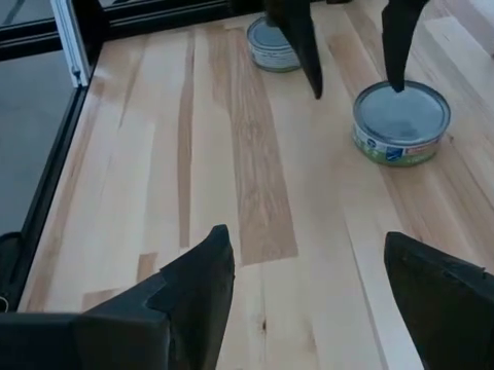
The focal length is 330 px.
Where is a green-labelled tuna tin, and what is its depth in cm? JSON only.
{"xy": [401, 118], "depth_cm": 30.1}
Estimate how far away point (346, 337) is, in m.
0.229
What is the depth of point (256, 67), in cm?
42.7
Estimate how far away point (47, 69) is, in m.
0.485
